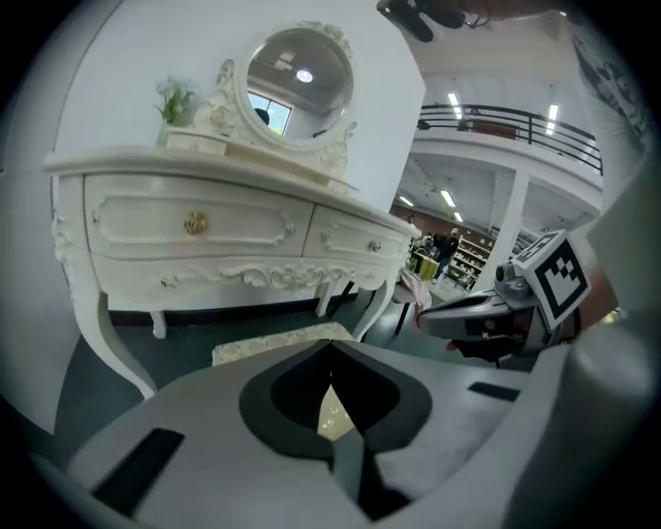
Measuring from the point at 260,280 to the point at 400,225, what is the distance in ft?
1.410

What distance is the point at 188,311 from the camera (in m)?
0.638

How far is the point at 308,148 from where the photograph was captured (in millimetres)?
556

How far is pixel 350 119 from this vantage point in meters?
0.583

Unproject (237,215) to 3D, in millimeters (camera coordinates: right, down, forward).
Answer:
(-141, -76, 220)

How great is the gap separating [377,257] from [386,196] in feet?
2.537

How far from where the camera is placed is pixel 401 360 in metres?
0.069

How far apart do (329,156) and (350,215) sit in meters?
0.463

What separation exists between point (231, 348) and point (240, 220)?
0.261m

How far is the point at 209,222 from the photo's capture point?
0.648ft

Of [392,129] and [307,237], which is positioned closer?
[307,237]

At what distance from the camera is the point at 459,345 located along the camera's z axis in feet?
0.468

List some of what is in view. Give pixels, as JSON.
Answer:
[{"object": "stool", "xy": [278, 343]}]

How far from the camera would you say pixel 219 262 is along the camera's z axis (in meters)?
0.242

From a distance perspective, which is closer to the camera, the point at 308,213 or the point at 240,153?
the point at 308,213

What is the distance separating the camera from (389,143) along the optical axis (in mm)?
815

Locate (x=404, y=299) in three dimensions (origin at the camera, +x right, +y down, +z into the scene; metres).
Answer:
(0.405, 0.187, 0.761)

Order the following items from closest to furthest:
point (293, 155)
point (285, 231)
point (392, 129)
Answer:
point (285, 231)
point (293, 155)
point (392, 129)
